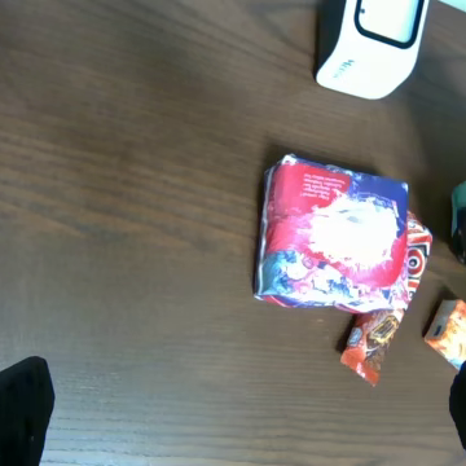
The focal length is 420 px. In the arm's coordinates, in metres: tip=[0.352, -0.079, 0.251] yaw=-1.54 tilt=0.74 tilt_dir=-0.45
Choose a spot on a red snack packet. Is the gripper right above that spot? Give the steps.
Red snack packet: at (377, 324)
Where the gripper would land: (119, 332)
Error right in the picture: about 0.225 m
Error up in the picture: about 0.007 m
Picture right, in the arm's axes = (cos(yaw), sin(yaw)) = (cos(-1.54), sin(-1.54)) = (0.031, -1.000)
Picture up, in the arm's axes = (-sin(yaw), cos(yaw)) = (1.000, 0.031)
Move = error right * picture right + error up * picture up = 0.225 * (0.031, -1.000) + 0.007 * (1.000, 0.031) = (0.014, -0.225) m
New position = tip + move = (0.352, -0.079) + (0.014, -0.225) = (0.366, -0.304) m
Length of the move = sqrt(0.014^2 + (-0.225)^2) = 0.225 m
Lined up (within 0.02 m)? 0.225 >= 0.02, so no
